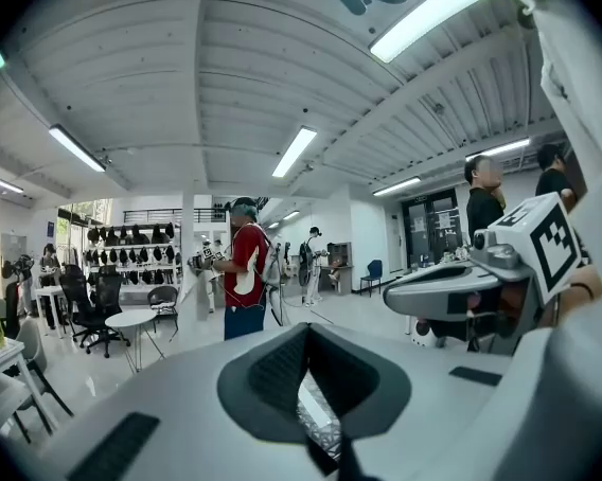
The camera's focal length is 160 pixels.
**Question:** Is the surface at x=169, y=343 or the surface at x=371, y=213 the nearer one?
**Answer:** surface at x=169, y=343

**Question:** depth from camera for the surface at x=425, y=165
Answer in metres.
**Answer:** 2.63

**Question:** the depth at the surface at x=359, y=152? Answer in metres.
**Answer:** 2.55

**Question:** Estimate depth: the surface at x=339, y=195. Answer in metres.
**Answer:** 4.01

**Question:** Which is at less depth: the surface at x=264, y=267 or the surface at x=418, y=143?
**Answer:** surface at x=264, y=267

